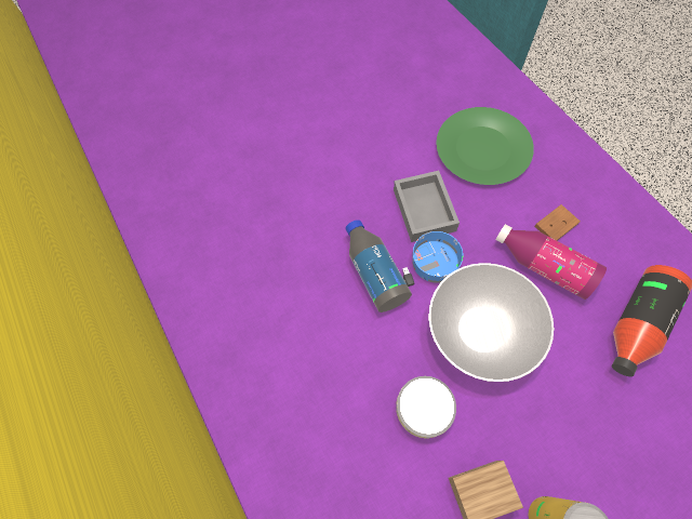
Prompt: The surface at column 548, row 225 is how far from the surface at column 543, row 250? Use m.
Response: 0.092 meters

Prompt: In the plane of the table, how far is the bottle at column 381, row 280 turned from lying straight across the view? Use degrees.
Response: 65 degrees

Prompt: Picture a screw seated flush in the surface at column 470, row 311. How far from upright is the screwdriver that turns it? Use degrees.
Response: 3 degrees

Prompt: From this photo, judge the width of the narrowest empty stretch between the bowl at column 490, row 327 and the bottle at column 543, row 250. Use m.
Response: 0.041 meters

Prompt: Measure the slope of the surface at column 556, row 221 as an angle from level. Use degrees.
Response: 1 degree

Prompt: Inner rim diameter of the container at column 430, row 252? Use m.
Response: 0.080 meters

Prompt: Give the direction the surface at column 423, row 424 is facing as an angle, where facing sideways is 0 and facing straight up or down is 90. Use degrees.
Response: 90 degrees

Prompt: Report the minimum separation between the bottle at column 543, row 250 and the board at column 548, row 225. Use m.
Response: 0.021 meters

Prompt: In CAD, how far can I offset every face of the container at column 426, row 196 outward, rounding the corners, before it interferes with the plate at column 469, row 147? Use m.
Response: 0.025 meters

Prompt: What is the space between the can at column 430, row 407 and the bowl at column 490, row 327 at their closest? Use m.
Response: 0.030 meters

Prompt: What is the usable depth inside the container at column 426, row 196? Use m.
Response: 0.024 meters

